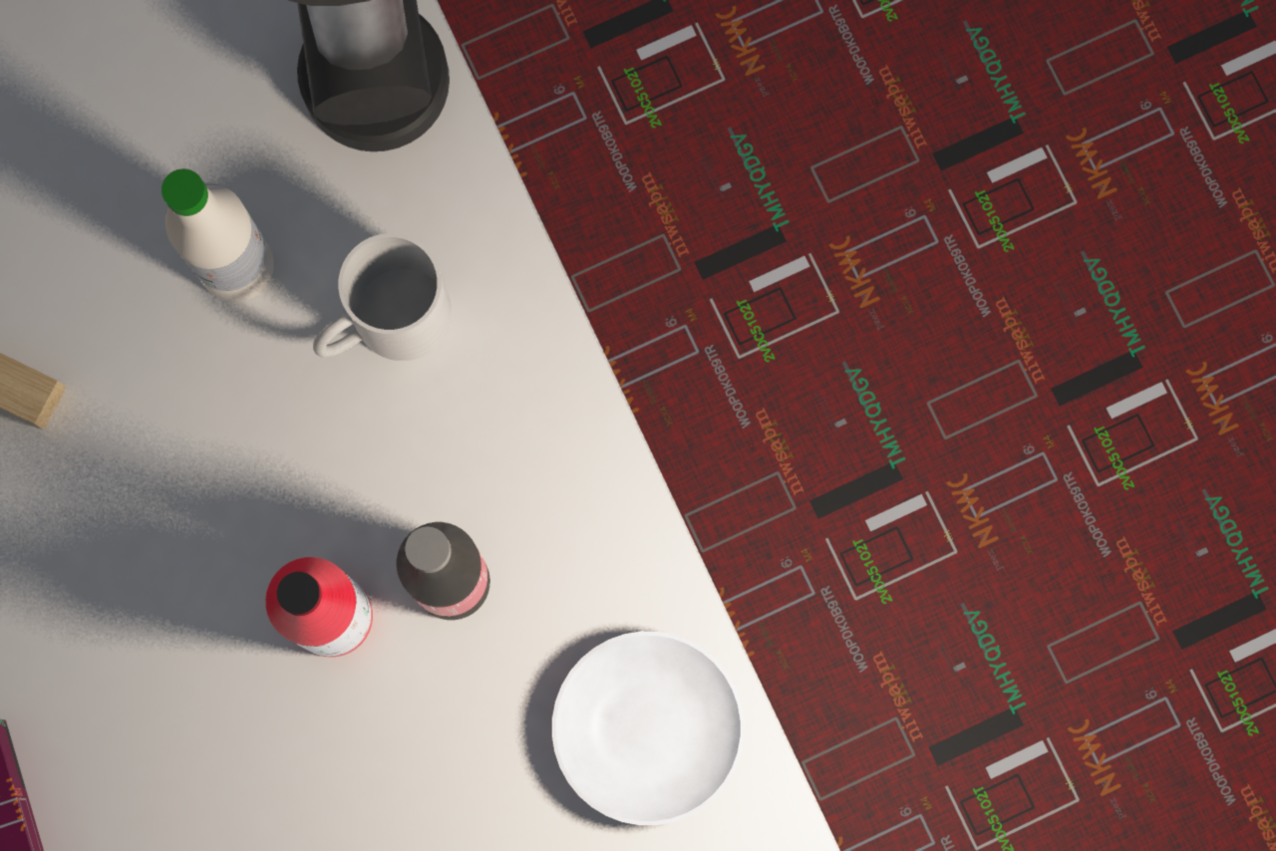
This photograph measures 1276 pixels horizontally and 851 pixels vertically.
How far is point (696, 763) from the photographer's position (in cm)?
183.2

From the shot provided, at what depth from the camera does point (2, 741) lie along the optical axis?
1808mm

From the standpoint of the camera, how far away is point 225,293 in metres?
1.87

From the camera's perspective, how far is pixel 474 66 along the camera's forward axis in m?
2.56

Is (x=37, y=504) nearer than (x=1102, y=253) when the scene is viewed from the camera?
Yes

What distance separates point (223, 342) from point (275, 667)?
10.24 inches

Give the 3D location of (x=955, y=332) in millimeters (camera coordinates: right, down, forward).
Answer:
(334, -98, 2518)

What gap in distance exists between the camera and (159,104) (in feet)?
6.31

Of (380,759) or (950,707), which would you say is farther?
(950,707)

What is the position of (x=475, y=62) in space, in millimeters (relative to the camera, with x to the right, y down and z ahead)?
(-175, -389, 2564)

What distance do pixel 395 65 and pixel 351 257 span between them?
5.81 inches

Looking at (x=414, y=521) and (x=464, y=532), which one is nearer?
(x=464, y=532)

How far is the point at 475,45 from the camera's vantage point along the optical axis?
2.57m

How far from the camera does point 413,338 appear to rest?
1.81 m

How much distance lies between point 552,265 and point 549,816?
0.43 meters

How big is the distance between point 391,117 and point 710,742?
1.783 feet

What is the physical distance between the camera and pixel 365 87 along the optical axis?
178.3 centimetres
